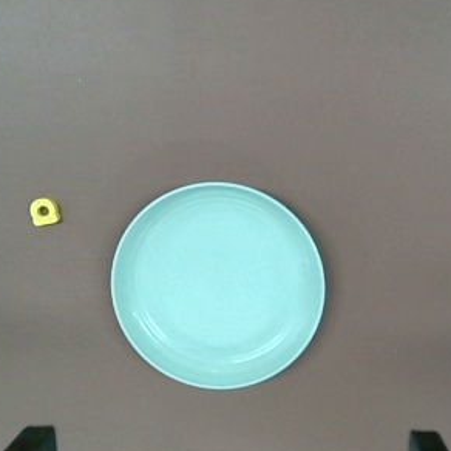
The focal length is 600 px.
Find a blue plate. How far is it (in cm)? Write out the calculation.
Pixel: (217, 266)
Opposite edges: (111, 285), (325, 285)
Span in the image = 325 - 111 = 214 px
Actual span ≈ 19.9 cm
Distance = focal length * actual span / span in the image = 600 * 19.9 / 214 = 55.8 cm
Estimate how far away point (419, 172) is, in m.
0.552
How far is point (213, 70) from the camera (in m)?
0.543
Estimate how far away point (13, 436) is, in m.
0.616
